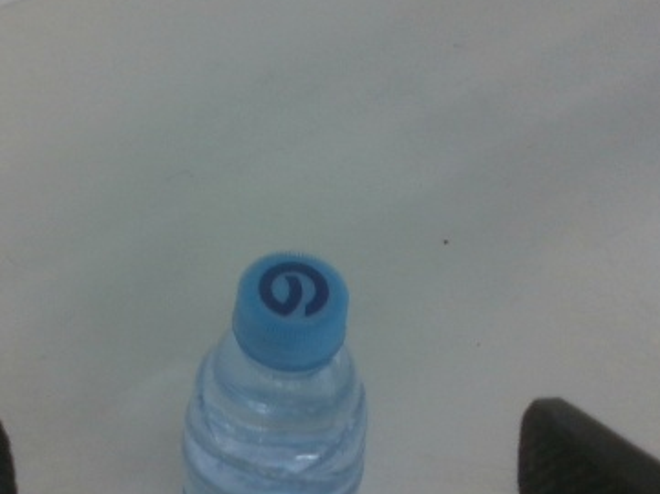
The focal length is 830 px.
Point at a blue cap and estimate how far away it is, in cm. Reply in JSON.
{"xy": [291, 293], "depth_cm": 22.8}
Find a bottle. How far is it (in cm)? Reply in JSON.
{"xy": [275, 423], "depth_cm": 25.1}
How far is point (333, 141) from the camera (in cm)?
52.1
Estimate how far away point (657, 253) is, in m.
0.459
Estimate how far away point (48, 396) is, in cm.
39.5
